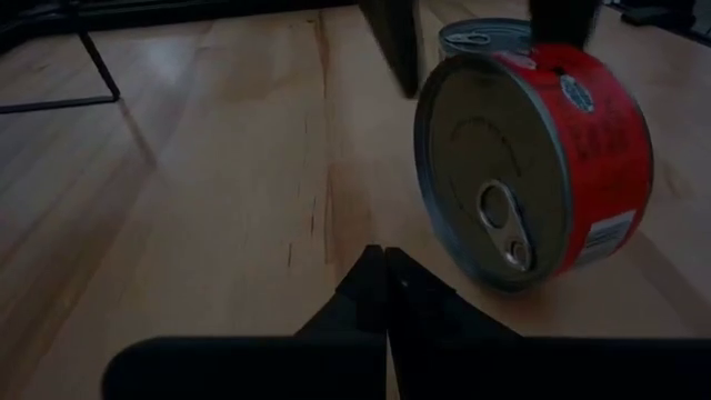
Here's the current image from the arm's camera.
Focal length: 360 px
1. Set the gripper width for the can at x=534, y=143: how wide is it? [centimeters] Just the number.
7.7
